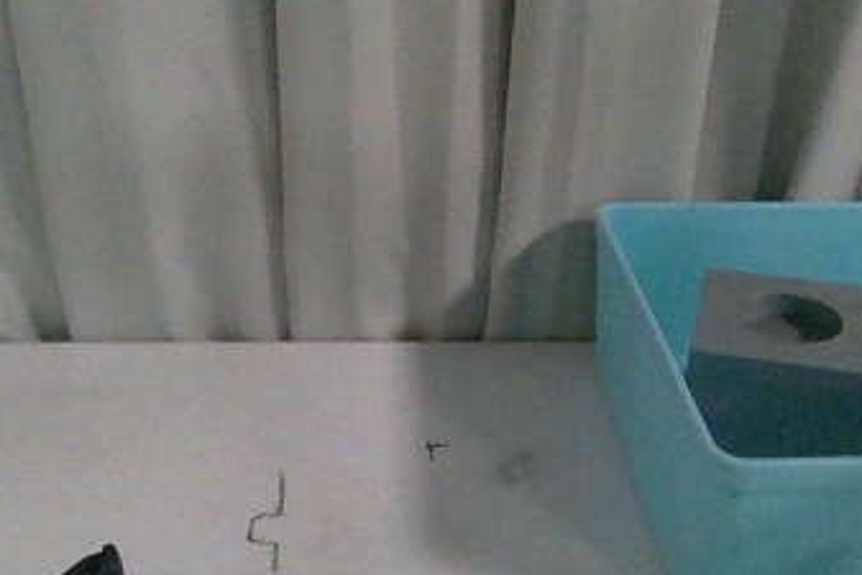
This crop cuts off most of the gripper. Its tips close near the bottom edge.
L/R of the cube near (791, 353) w.r.t. gripper = right
distance, fingertips to the box near (778, 545) (centimetres) = 32
the cube near (791, 353) forward distance from tips along the approach axis (centimetres) = 33
